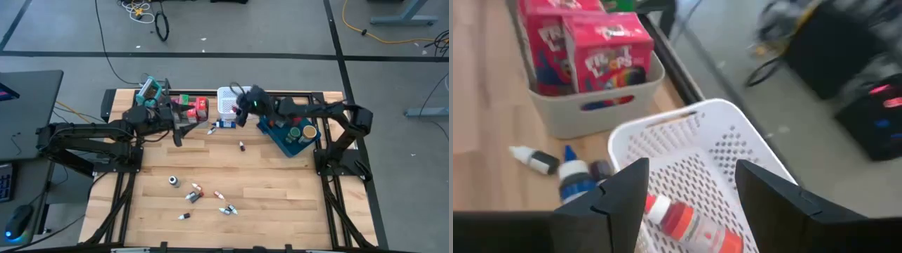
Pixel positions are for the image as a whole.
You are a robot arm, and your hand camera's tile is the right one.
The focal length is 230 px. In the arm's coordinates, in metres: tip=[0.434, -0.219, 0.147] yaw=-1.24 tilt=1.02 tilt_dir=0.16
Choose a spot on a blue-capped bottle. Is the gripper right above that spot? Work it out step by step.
Blue-capped bottle: at (574, 175)
Going straight down, the gripper lands at: (643, 234)
Offset right in the picture ≈ -0.075 m
Offset up in the picture ≈ 0.041 m
Picture right, in the arm's axes = (cos(yaw), sin(yaw)) = (cos(-1.24), sin(-1.24)) = (0.325, -0.946)
Picture up, in the arm's axes = (-sin(yaw), cos(yaw)) = (0.946, 0.325)
Move = offset right * picture right + offset up * picture up = -0.075 * (0.325, -0.946) + 0.041 * (0.946, 0.325) = (0.014, 0.084) m
New position = tip + move = (0.434, -0.219) + (0.014, 0.084) = (0.448, -0.135) m
Distance to move = sqrt(0.014^2 + 0.084^2) = 0.085 m
Lined up (within 0.02 m)? 0.085 >= 0.02, so no
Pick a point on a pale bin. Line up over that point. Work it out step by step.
Pale bin: at (597, 105)
Going straight down, the gripper lands at: (643, 234)
Offset right in the picture ≈ -0.067 m
Offset up in the picture ≈ 0.107 m
Picture right, in the arm's axes = (cos(yaw), sin(yaw)) = (cos(-1.24), sin(-1.24)) = (0.325, -0.946)
Picture up, in the arm's axes = (-sin(yaw), cos(yaw)) = (0.946, 0.325)
Move = offset right * picture right + offset up * picture up = -0.067 * (0.325, -0.946) + 0.107 * (0.946, 0.325) = (0.079, 0.098) m
New position = tip + move = (0.434, -0.219) + (0.079, 0.098) = (0.513, -0.121) m
Distance to move = sqrt(0.079^2 + 0.098^2) = 0.126 m
Lined up before moving (within 0.02 m)? 0.126 >= 0.02, so no
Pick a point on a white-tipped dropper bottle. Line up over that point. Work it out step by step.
White-tipped dropper bottle: at (535, 158)
Going straight down, the gripper lands at: (643, 234)
Offset right in the picture ≈ -0.117 m
Offset up in the picture ≈ 0.060 m
Picture right, in the arm's axes = (cos(yaw), sin(yaw)) = (cos(-1.24), sin(-1.24)) = (0.325, -0.946)
Picture up, in the arm's axes = (-sin(yaw), cos(yaw)) = (0.946, 0.325)
Move = offset right * picture right + offset up * picture up = -0.117 * (0.325, -0.946) + 0.060 * (0.946, 0.325) = (0.019, 0.130) m
New position = tip + move = (0.434, -0.219) + (0.019, 0.130) = (0.453, -0.089) m
Distance to move = sqrt(0.019^2 + 0.130^2) = 0.131 m
Lined up before moving (within 0.02 m)? 0.131 >= 0.02, so no
